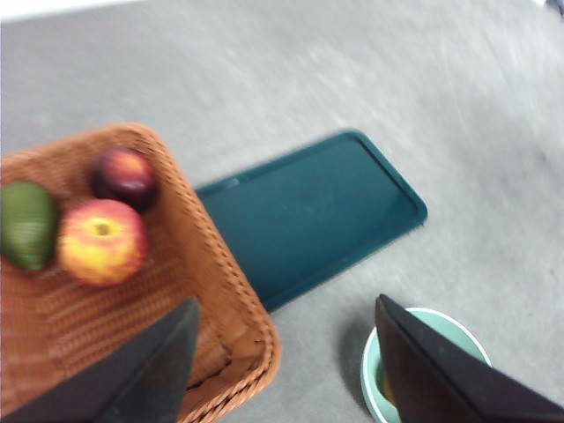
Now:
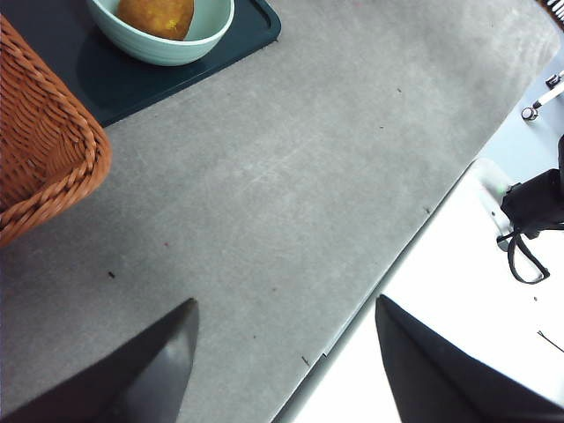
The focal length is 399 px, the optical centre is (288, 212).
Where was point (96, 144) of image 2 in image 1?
[272, 347]
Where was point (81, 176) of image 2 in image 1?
[259, 375]
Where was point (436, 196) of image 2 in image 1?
out of view
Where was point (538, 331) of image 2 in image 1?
out of view
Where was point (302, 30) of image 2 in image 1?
[448, 213]
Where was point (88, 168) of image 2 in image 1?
[265, 368]
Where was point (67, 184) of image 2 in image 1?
[249, 382]
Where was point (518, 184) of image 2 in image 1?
out of view
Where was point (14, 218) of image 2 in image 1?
[213, 408]
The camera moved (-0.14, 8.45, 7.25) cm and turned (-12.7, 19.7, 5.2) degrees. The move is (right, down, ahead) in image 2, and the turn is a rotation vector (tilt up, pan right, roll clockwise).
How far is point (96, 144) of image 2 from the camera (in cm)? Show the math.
Match in image 1: (272, 347)
Lens distortion: small
Corrected for the turn = (272, 347) rotated by (12.7, -19.7, -5.2) degrees = (140, 266)
Parallax in y = 266 - 144 = 122 px
Pixels from centre = 266 - 212 = 54 px
Depth = (focal length * move down - pixels from centre * move ahead) / parallax = (399 * 8.45 - 54 * 7.25) / 122 = (3371.55 - 391.5) / 122 = 2980.05 / 122 = 24.4 cm
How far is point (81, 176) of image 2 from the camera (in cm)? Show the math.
Match in image 1: (259, 375)
Lens distortion: small
Corrected for the turn = (259, 375) rotated by (12.7, -19.7, -5.2) degrees = (130, 295)
Parallax in y = 295 - 176 = 119 px
Pixels from centre = 295 - 212 = 83 px
Depth = (focal length * move down - pixels from centre * move ahead) / parallax = (399 * 8.45 - 83 * 7.25) / 119 = (3371.55 - 601.75) / 119 = 2769.8 / 119 = 23.3 cm
